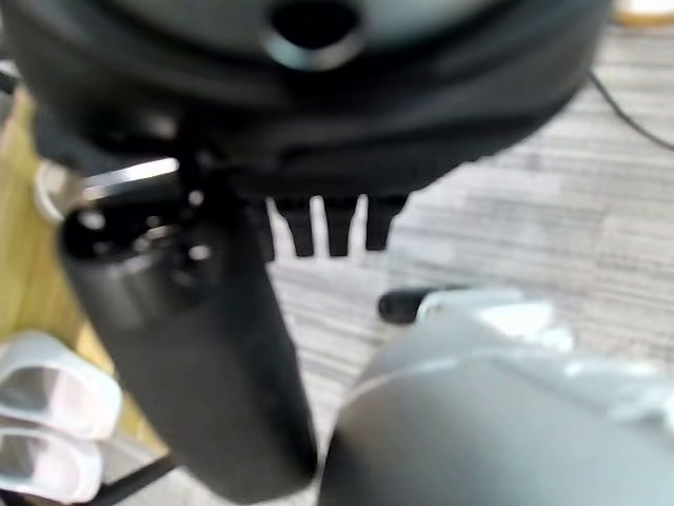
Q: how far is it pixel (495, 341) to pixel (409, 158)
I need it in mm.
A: 137 millimeters
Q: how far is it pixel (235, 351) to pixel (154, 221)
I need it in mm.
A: 35 millimeters
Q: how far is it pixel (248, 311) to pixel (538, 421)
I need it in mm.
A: 76 millimeters
